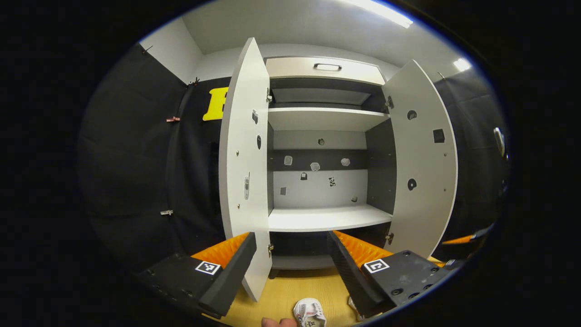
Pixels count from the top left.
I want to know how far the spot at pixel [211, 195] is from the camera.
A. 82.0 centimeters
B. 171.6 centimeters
A. 82.0 centimeters
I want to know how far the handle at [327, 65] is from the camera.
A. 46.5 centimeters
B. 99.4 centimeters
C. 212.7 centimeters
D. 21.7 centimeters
A. 46.5 centimeters
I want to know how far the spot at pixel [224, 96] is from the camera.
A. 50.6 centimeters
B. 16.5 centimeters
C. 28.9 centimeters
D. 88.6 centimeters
D. 88.6 centimeters
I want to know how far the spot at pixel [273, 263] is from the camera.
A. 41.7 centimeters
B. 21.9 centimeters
A. 41.7 centimeters
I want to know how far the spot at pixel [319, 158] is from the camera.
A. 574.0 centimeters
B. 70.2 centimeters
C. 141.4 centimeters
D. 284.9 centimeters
B. 70.2 centimeters
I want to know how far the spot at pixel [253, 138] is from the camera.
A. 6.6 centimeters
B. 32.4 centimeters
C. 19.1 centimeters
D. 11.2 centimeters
B. 32.4 centimeters
